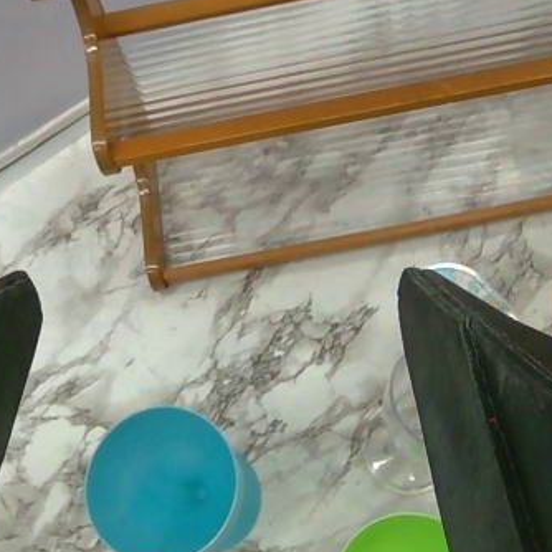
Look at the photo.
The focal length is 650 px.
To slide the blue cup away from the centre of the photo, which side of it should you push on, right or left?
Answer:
Right.
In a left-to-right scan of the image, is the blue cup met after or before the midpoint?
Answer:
Before.
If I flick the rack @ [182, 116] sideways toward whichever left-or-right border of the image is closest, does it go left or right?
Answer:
Left.
